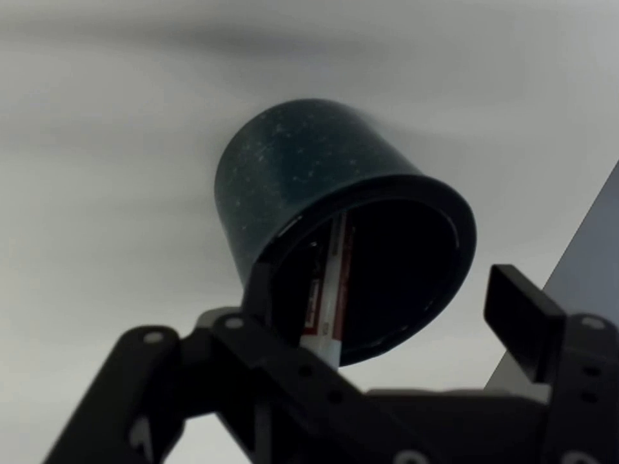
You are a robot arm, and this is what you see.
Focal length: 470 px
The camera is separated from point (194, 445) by 384 mm.
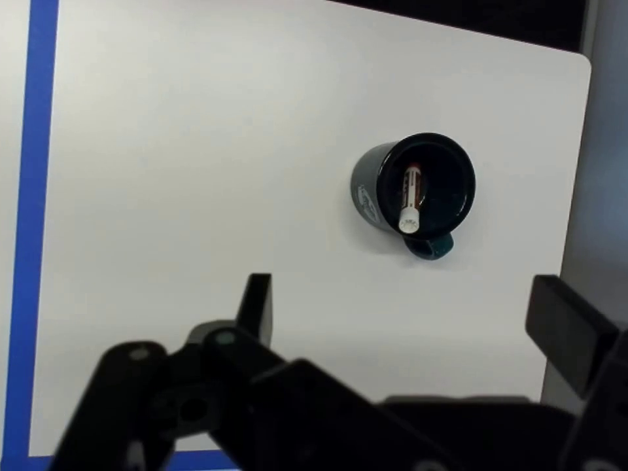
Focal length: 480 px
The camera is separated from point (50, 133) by 457 mm.
